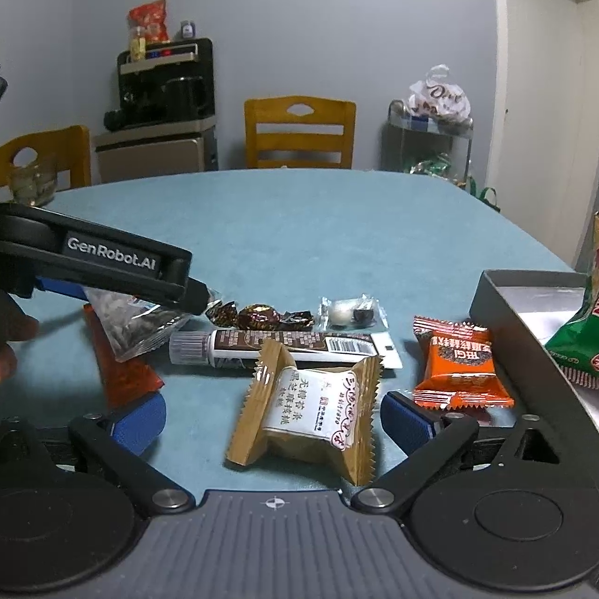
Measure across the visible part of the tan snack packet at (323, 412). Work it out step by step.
Actual span: about 6.0 cm
Opposite edges: (244, 399), (371, 421)
Span in the image = sqrt((371 - 244)^2 + (421 - 399)^2) = 129 px
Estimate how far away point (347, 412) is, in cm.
14.4
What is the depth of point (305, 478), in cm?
15.0
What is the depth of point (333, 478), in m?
0.150
